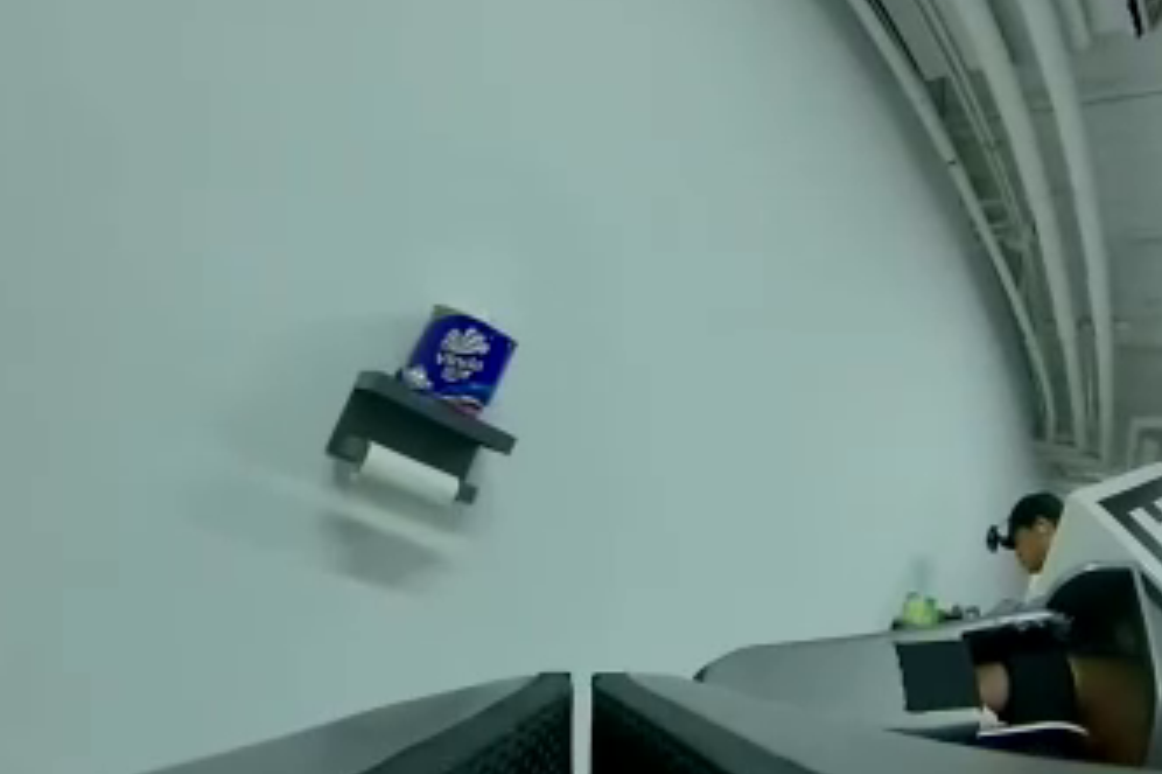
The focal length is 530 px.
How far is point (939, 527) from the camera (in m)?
1.74
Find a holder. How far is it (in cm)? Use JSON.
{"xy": [421, 439], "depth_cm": 61.4}
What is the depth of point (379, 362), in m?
0.58
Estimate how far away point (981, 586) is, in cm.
228.9
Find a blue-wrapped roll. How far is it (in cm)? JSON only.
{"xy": [463, 358], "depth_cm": 53.6}
